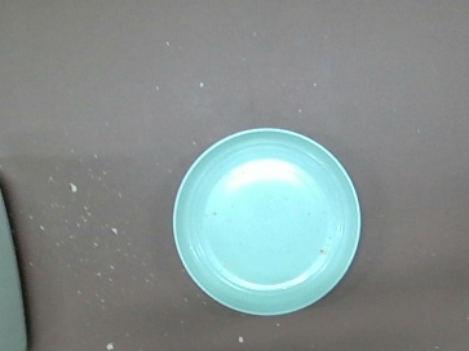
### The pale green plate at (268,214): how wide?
196 mm

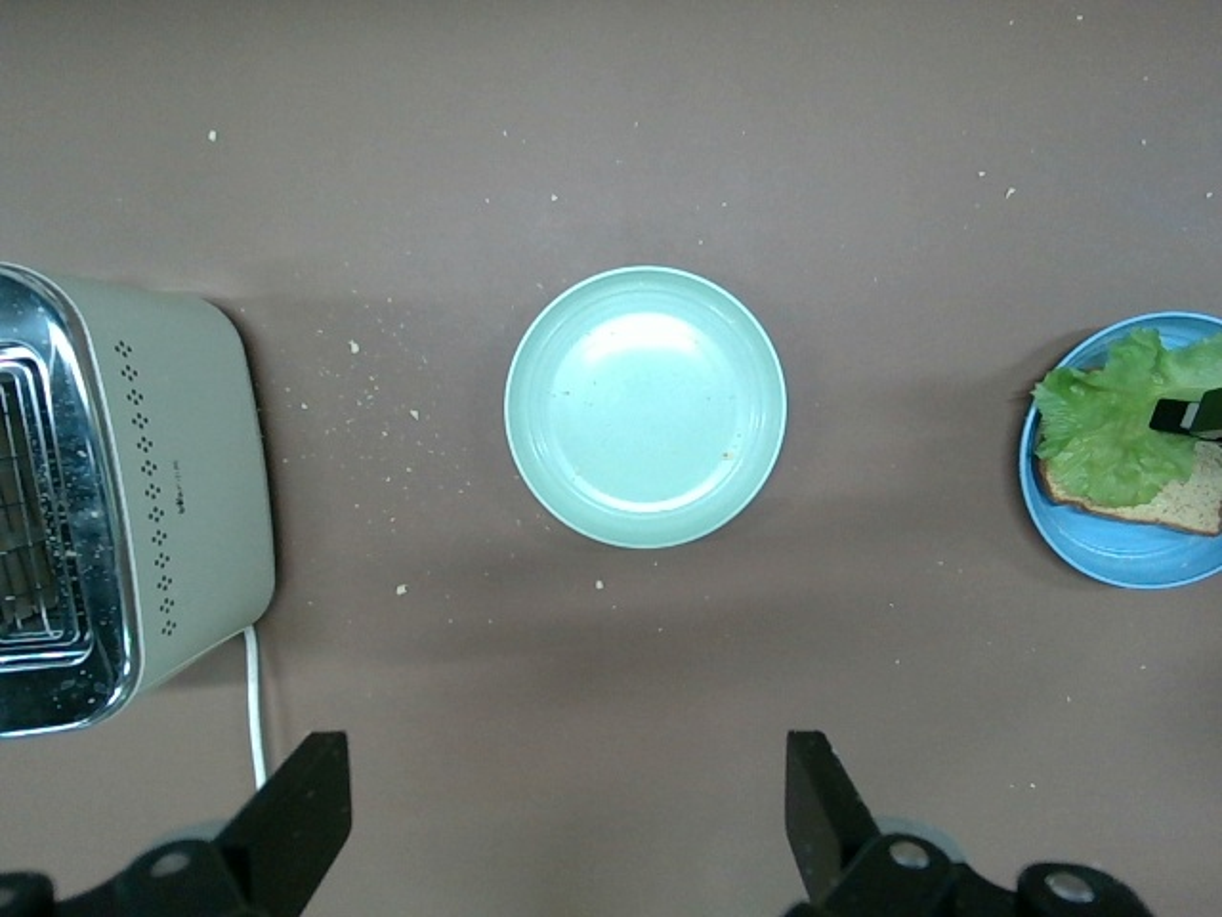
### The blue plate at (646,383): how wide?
197 mm

